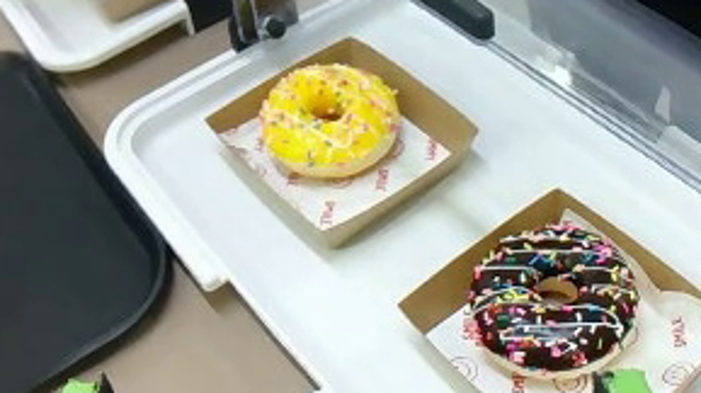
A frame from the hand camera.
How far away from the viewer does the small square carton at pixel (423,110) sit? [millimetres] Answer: 604 mm
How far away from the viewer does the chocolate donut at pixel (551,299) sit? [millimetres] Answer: 465 mm
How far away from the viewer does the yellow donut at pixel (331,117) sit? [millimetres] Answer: 600 mm
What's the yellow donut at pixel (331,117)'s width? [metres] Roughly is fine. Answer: 0.09 m
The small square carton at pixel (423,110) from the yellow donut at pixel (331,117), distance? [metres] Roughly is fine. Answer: 0.06 m
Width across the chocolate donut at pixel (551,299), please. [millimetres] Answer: 90 mm
